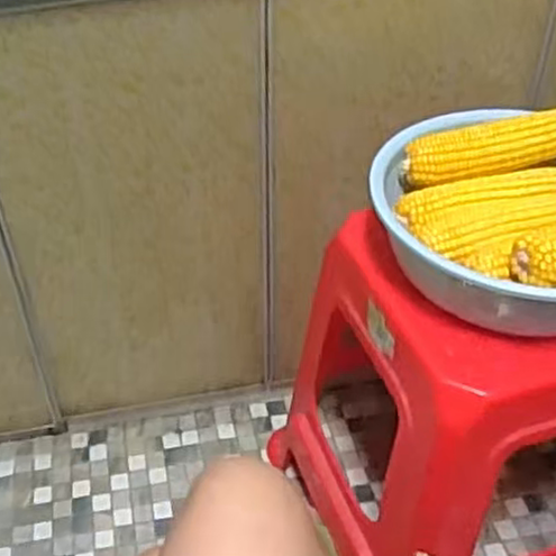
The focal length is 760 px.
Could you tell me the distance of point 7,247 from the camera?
3.035 ft

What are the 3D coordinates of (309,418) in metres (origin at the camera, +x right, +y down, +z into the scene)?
(0.037, 0.182, 1.024)

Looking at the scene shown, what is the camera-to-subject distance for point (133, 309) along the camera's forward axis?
3.592 feet

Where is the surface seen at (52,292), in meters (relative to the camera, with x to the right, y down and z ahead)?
(-0.310, 0.019, 1.009)

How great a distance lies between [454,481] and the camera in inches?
30.85

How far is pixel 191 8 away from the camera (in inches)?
31.03

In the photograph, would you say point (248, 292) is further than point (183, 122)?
Yes

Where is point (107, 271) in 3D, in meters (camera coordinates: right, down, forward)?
(-0.234, -0.010, 1.012)

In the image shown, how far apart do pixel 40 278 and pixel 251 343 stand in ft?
1.125

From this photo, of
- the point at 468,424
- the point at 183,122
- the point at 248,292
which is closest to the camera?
the point at 468,424

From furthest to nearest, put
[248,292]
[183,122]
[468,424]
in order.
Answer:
[248,292], [183,122], [468,424]

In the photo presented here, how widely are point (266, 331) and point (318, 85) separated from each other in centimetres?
40.3

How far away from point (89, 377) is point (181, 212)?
36.5 centimetres

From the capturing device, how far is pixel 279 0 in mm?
808

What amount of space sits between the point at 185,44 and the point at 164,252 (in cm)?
30.4

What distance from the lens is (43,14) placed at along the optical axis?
74.5cm

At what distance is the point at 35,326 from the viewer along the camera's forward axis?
104.8 centimetres

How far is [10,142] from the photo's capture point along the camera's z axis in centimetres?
82.7

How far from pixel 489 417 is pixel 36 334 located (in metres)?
0.628

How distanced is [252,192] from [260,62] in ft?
0.591

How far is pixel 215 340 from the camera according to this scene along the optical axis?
3.817ft
